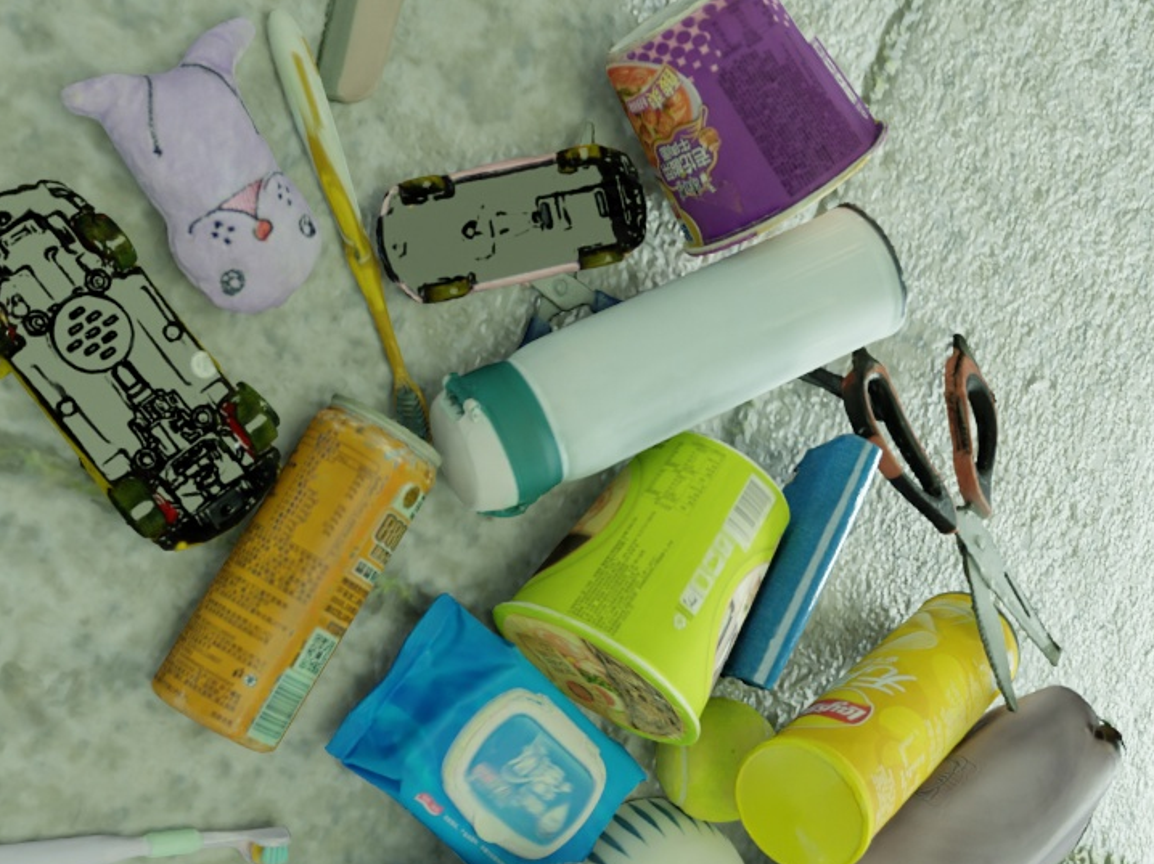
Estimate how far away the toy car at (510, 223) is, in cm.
64.5
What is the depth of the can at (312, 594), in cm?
62.0
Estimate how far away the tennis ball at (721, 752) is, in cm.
76.4
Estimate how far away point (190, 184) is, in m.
0.562
